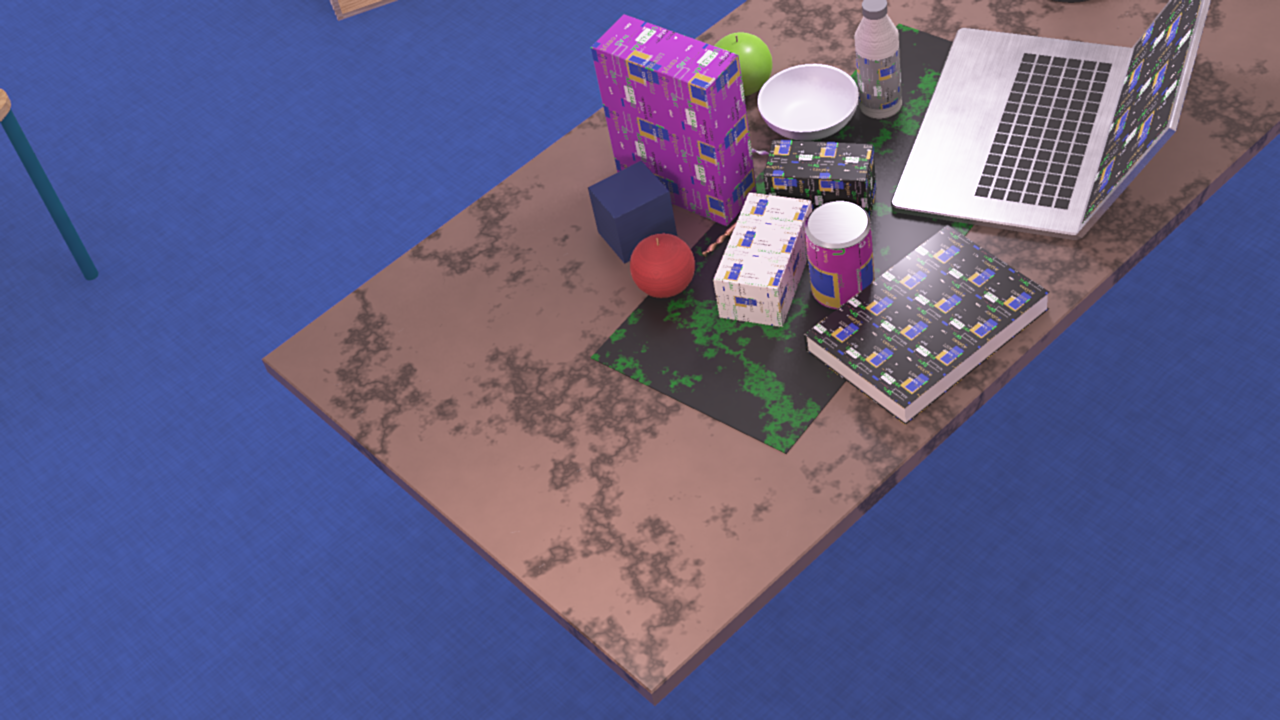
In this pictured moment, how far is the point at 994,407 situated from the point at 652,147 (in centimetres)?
108.1

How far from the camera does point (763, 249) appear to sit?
83.28 inches

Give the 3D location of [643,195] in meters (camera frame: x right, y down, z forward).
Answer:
(0.004, -0.195, 2.186)

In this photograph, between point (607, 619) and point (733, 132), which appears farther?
point (733, 132)

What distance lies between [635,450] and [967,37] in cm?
75.6

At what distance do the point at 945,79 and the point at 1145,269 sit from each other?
103.0 centimetres

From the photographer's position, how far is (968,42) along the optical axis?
2.38 meters

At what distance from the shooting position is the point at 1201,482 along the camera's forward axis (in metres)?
2.91

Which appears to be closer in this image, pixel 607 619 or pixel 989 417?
pixel 607 619

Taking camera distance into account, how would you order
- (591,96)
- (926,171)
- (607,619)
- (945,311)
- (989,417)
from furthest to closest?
(591,96) → (989,417) → (926,171) → (945,311) → (607,619)

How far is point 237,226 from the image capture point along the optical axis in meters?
3.63

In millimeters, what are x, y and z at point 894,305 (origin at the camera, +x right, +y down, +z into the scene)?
(288, -62, 2080)

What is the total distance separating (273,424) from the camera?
327.9 centimetres

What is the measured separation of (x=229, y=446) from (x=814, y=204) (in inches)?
57.33

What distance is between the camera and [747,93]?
2366 millimetres

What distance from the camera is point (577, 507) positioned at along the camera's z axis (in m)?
2.00

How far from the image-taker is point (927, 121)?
2.29 m

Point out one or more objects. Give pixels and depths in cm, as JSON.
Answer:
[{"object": "book", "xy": [926, 323], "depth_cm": 205.5}, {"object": "can", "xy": [839, 252], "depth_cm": 204.8}]
